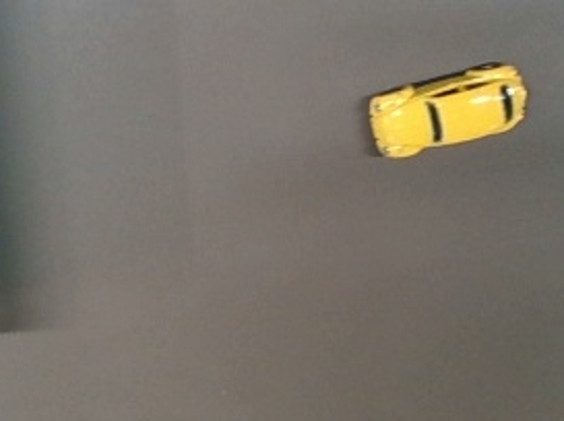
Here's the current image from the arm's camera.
<question>Which horizontal direction must the car at (x=451, y=108) itself travel to be centred in the picture?</question>
<answer>left</answer>
<question>Does the car at (x=451, y=108) measure under 20 mm across?</question>
<answer>no</answer>
